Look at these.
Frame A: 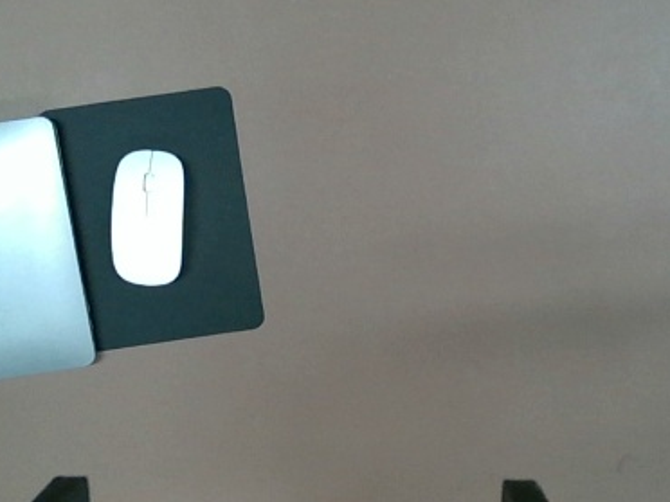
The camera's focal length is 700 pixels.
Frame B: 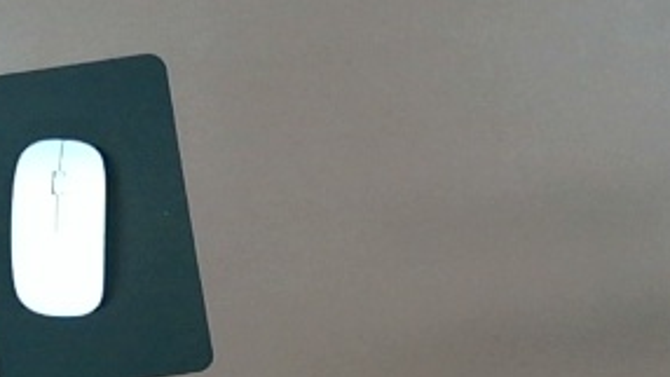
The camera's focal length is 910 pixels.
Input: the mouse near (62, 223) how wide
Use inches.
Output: around 2.4 in
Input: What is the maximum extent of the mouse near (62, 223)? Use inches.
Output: around 4.4 in
